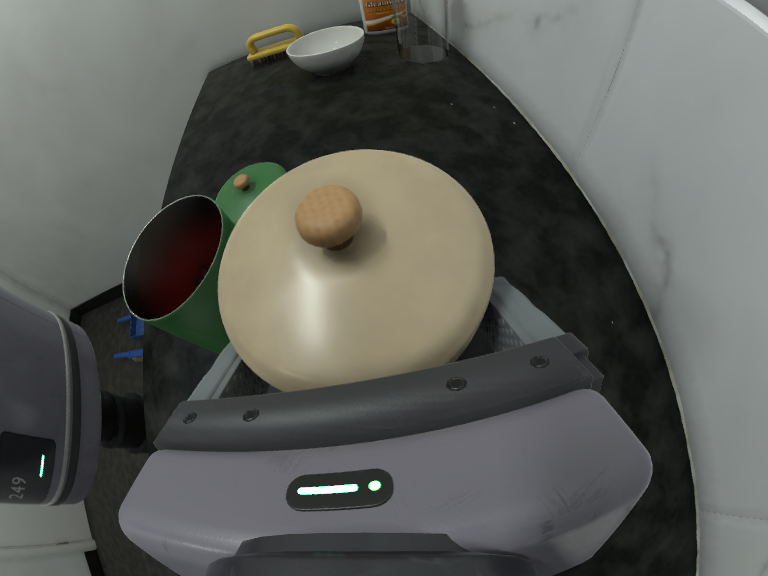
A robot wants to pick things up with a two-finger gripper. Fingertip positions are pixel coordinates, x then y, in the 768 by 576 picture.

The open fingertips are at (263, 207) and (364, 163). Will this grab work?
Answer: No

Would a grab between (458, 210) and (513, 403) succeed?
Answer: No

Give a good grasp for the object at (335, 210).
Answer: [[280, 264], [394, 211]]

